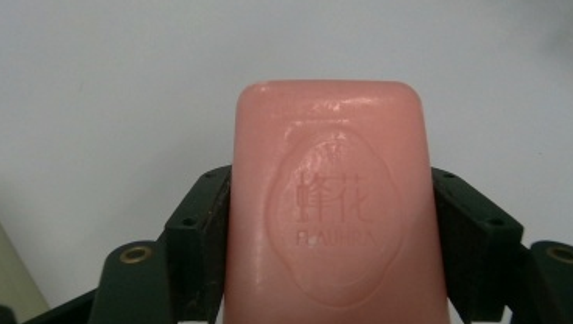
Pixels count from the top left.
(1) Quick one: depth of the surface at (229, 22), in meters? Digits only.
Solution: 0.214
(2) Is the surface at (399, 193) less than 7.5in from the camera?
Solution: yes
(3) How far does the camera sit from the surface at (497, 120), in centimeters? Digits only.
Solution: 18.2
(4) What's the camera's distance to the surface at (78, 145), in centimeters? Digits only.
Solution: 17.9
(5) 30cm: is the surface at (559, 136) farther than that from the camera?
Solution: no
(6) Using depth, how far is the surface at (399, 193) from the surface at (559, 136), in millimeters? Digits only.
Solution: 158
